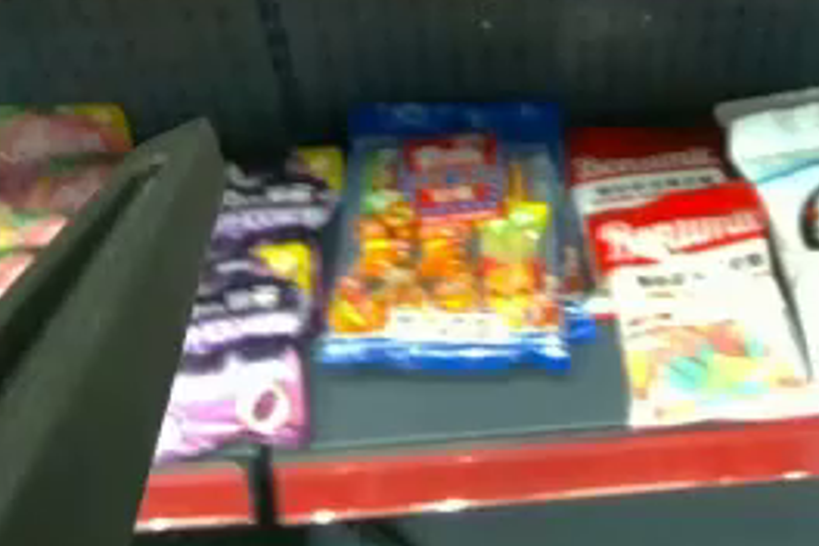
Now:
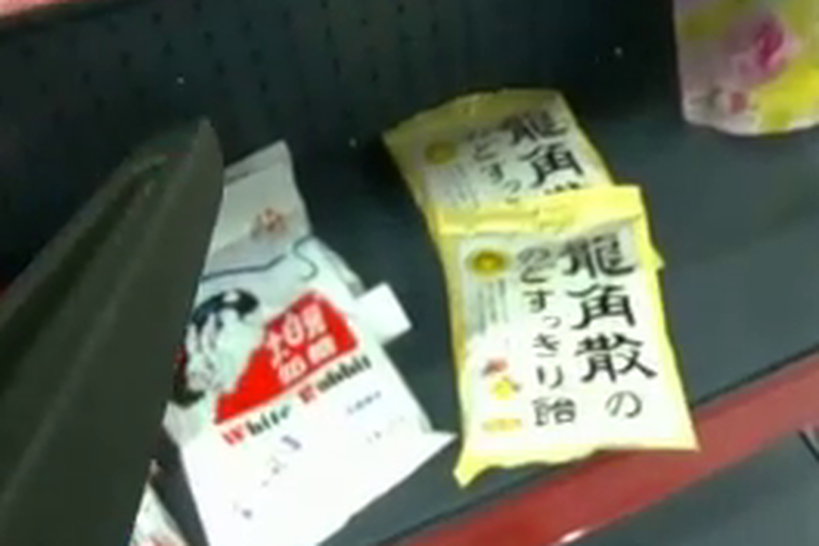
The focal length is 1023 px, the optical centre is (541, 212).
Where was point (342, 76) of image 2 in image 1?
out of view
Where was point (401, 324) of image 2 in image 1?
out of view
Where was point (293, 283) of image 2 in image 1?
out of view
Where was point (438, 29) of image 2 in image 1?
out of view
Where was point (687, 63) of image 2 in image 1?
out of view
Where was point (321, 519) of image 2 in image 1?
out of view
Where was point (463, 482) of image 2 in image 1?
out of view
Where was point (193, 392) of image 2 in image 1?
out of view
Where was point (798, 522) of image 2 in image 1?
out of view
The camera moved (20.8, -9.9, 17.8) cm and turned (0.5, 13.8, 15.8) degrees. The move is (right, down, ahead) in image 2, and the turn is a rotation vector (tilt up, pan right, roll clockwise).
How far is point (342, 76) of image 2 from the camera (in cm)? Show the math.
Match in image 1: out of view, so can't triangulate
Estimated depth ≈ 69.2 cm
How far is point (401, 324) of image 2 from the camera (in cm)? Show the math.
Match in image 1: out of view, so can't triangulate
Estimated depth ≈ 60.8 cm
